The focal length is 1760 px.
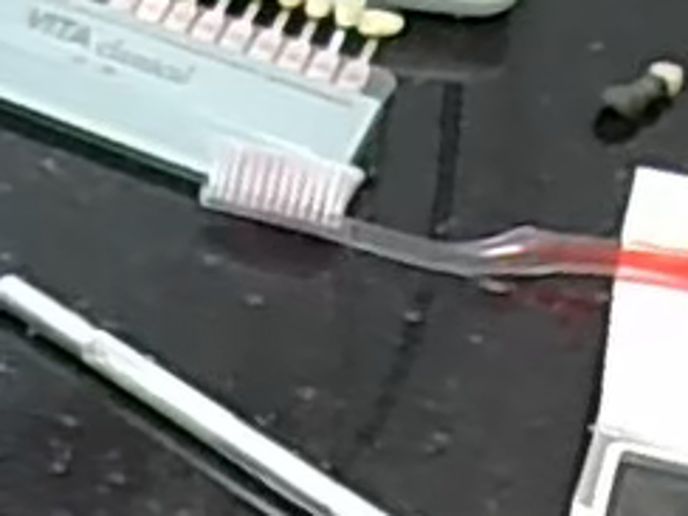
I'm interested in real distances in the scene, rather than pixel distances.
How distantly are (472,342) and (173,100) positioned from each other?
102 mm

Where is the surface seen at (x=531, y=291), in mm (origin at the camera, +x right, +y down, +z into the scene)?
(45, 8, 426)

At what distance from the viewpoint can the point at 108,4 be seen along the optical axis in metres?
0.470

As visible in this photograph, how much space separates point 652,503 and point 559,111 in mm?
165

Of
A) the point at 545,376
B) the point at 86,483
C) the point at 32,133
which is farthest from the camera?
the point at 32,133

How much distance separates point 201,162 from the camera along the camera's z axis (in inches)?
17.26

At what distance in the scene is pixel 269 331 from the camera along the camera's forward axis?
40.8cm

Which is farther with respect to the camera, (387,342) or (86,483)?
(387,342)

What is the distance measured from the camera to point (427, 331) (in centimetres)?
41.4

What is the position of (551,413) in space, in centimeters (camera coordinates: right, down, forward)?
(4.6, 3.4, 39.7)

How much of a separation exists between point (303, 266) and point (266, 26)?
0.076 metres

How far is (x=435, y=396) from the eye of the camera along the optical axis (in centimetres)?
40.0

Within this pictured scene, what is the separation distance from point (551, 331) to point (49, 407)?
0.389 ft

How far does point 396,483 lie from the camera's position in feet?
1.247

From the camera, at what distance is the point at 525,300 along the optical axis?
424 mm

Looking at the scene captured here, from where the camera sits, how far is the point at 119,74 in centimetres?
45.5

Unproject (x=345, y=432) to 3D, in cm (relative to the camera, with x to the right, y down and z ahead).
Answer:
(0.0, 3.8, 38.9)

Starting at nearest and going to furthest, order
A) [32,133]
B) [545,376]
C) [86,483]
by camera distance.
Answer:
[86,483]
[545,376]
[32,133]

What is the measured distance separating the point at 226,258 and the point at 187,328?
0.029m

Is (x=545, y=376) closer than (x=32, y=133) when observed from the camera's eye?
Yes

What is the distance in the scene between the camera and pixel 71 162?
44.7 cm

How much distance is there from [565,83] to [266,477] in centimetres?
17.9
